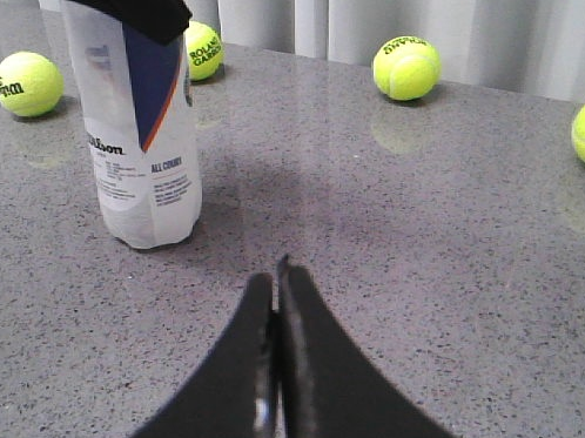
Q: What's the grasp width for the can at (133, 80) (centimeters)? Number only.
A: 7.0
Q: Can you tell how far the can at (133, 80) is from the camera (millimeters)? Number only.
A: 345
